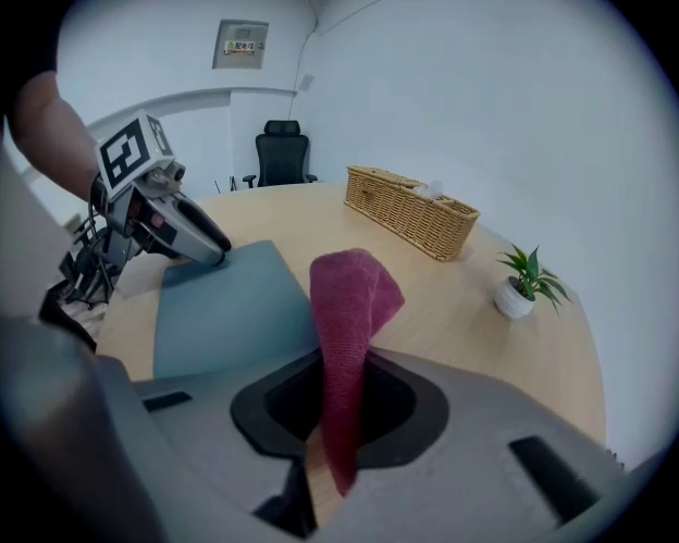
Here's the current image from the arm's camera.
Tell me the distance from the viewpoint to the spot at pixel (x=468, y=363). (Unit: centimeters) Answer in a sentence.
The camera sees the spot at pixel (x=468, y=363) at a depth of 13.0 cm.

Looking at this photo, what's the depth of the spot at pixel (x=404, y=272) (centimeters)? Answer in a sentence.
In camera coordinates, the spot at pixel (x=404, y=272) has a depth of 23.2 cm.

Now determine: the spot at pixel (x=372, y=262) or the spot at pixel (x=329, y=184), which is farther from the camera? Answer in a sentence.
Comparing the spot at pixel (x=329, y=184) and the spot at pixel (x=372, y=262), the more distant object is the spot at pixel (x=329, y=184).

Check if the spot at pixel (x=363, y=373) is closer to camera than the spot at pixel (x=395, y=344). True or false?
True

From this vantage point, how far off is the spot at pixel (x=432, y=189) (centimeters)? Answer in a sentence.
The spot at pixel (x=432, y=189) has a depth from the camera of 25.4 cm.

Compute the norm of the vector from the spot at pixel (x=432, y=189) to the spot at pixel (x=395, y=344). (Unit: centimeters) Answer in a sentence.
The distance from the spot at pixel (x=432, y=189) to the spot at pixel (x=395, y=344) is 27.0 cm.

